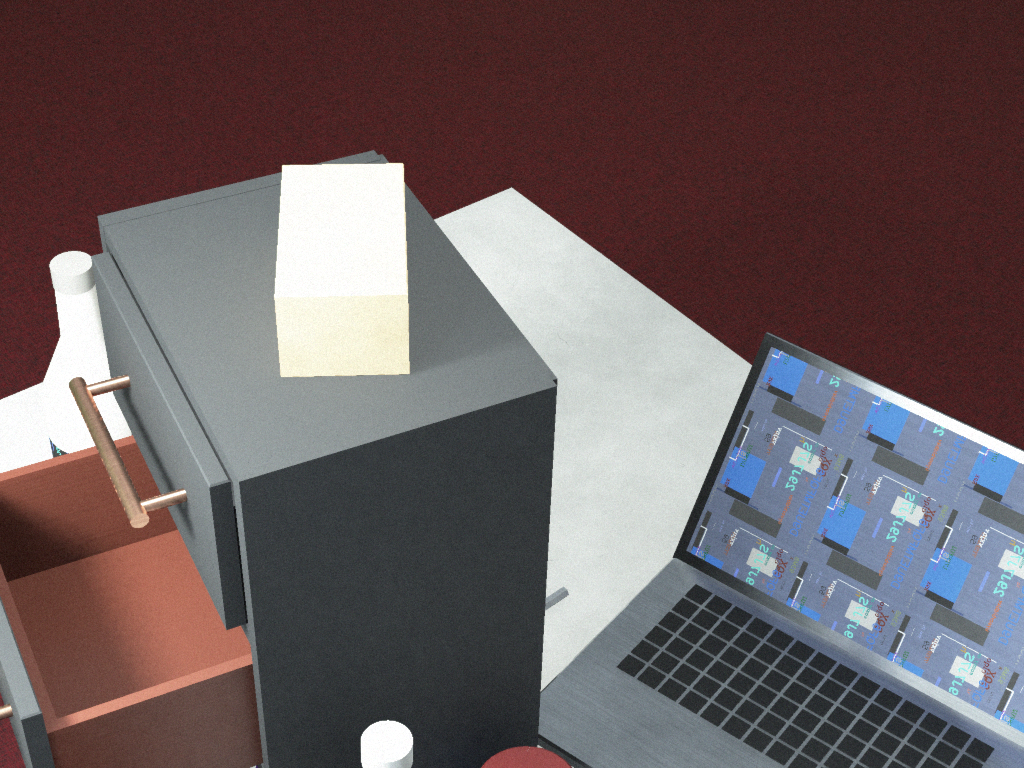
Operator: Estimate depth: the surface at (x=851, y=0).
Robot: 3.66 metres
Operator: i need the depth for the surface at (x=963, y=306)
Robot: 2.86 metres
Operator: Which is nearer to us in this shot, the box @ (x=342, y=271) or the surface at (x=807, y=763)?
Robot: the box @ (x=342, y=271)
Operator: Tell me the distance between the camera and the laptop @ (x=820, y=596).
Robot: 1.37 metres
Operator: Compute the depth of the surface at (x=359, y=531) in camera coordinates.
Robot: 0.98 metres
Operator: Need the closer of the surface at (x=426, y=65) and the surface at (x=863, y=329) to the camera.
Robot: the surface at (x=863, y=329)
